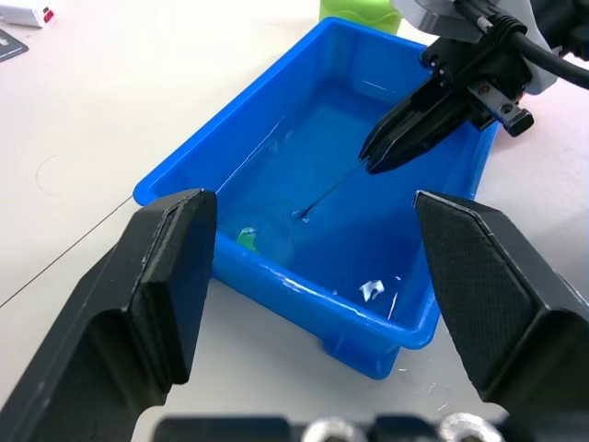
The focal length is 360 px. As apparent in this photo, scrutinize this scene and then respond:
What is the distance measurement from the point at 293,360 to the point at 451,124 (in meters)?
0.176

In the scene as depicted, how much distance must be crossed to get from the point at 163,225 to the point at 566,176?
0.412 meters

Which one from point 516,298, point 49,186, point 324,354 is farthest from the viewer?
point 49,186

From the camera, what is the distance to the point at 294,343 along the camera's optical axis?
0.236 meters

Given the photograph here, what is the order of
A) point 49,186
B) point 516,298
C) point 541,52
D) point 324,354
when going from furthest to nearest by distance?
point 49,186 > point 324,354 > point 541,52 > point 516,298

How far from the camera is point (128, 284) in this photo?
0.189ft

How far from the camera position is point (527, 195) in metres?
0.336

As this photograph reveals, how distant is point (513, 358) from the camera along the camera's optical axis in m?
0.062

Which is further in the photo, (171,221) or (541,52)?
(541,52)

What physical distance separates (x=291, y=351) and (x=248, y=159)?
0.540 feet

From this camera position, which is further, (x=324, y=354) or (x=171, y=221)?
(x=324, y=354)

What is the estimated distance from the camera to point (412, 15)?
7.20 inches

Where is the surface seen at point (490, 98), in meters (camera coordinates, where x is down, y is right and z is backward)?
(-0.065, 0.104, -0.191)

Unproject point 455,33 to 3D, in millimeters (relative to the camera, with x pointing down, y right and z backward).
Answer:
(-97, 83, -185)

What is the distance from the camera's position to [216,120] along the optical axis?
0.260 metres

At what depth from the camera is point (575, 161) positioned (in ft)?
1.201

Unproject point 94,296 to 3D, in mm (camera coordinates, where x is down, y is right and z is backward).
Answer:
(12, -32, -57)

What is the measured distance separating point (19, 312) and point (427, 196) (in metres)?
0.281

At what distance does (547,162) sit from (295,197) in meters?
0.271

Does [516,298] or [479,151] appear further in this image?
[479,151]

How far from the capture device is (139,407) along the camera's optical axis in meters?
0.066

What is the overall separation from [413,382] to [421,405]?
0.013 meters

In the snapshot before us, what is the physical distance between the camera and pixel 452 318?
80 millimetres
